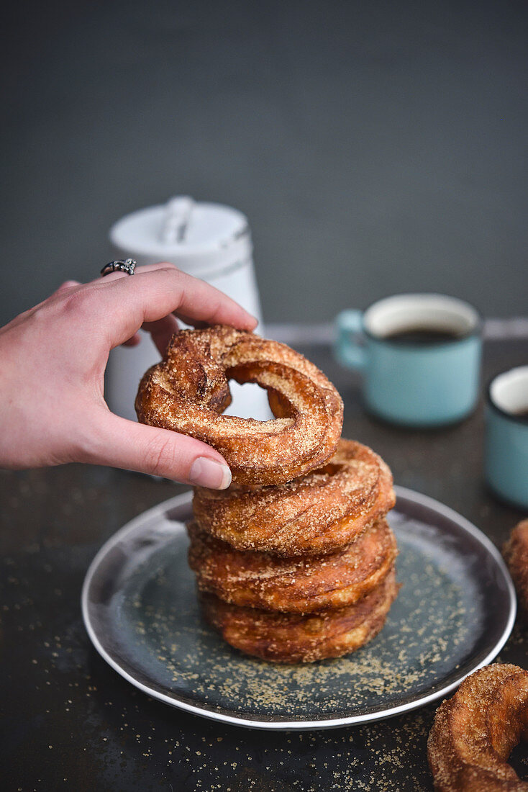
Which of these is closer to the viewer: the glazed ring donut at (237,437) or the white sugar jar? the glazed ring donut
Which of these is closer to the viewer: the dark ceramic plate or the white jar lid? the dark ceramic plate
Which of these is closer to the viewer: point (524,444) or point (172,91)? point (524,444)
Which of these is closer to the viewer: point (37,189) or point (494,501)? point (494,501)
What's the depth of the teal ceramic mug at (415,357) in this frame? ~0.689 m
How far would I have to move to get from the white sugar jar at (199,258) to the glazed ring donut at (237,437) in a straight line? ~0.172 m
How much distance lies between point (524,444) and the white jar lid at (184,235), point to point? ~0.219 m
